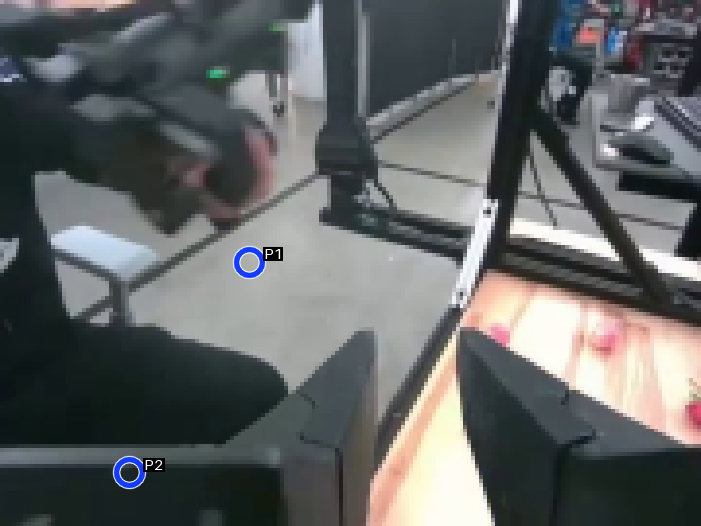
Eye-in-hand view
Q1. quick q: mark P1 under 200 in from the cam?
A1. yes

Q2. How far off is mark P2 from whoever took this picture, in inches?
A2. 1.4 in

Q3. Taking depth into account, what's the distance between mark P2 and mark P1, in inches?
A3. 89.0 in

